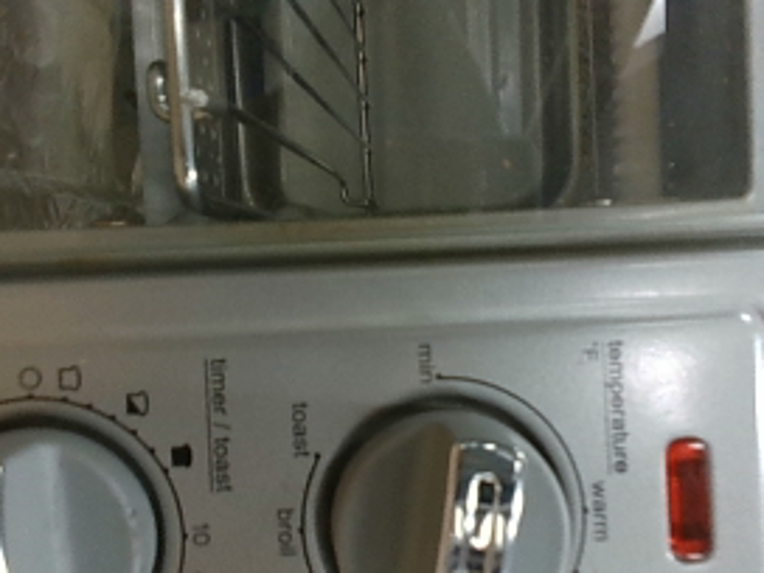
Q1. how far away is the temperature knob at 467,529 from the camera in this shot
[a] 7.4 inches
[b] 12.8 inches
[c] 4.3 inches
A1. c

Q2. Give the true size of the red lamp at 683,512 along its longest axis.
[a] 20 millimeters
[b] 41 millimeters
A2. a

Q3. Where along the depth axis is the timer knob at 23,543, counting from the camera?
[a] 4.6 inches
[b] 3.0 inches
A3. a

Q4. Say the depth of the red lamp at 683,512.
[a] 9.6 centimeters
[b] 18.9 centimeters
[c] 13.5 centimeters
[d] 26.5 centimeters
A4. c

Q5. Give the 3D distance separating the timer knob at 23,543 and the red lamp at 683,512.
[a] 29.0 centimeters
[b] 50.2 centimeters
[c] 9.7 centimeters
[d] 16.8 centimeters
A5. c

